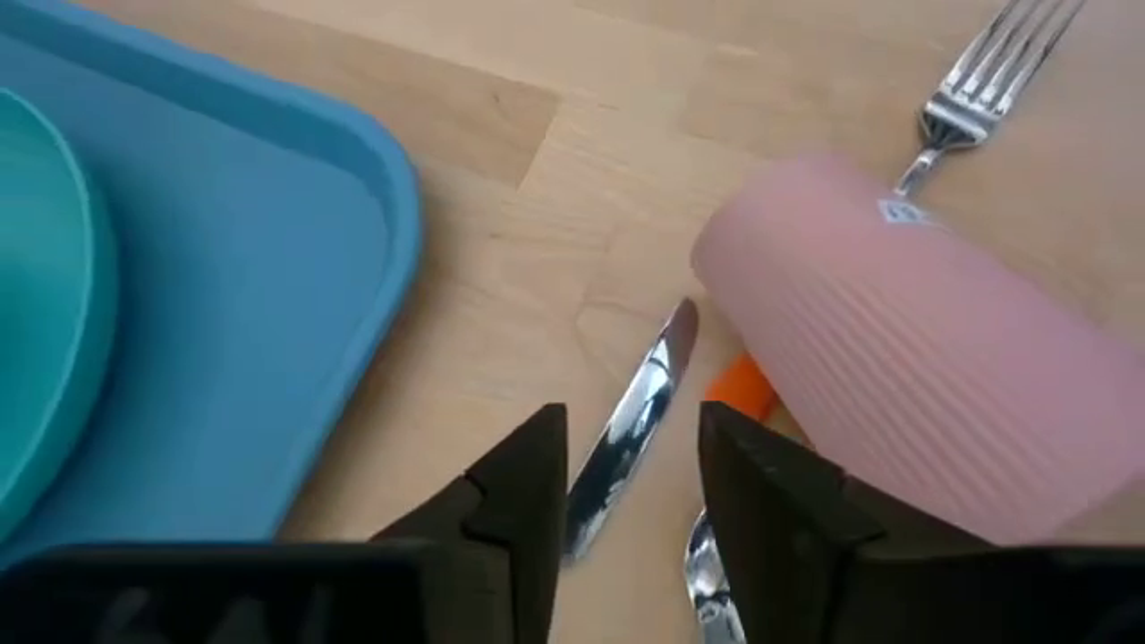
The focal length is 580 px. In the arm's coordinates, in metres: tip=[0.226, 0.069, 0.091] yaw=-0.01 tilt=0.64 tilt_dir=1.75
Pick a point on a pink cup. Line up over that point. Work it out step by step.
Pink cup: at (913, 374)
Where the gripper would land: (644, 452)
Error right in the picture ≈ 0.070 m
Error up in the picture ≈ 0.015 m
Picture right, in the arm's axes = (cos(yaw), sin(yaw)) = (cos(-0.01), sin(-0.01)) = (1.000, -0.010)
Picture up, in the arm's axes = (-sin(yaw), cos(yaw)) = (0.010, 1.000)
Move = error right × picture right + error up × picture up = 0.070 × (1.000, -0.010) + 0.015 × (0.010, 1.000) = (0.070, 0.014) m
Goal = tip + move = (0.226, 0.069) + (0.070, 0.014) = (0.296, 0.083) m
Distance to move = √(0.070² + 0.014²) = 0.071 m
Lined up before the move (within 0.02 m)? 0.071 ≥ 0.02, so no
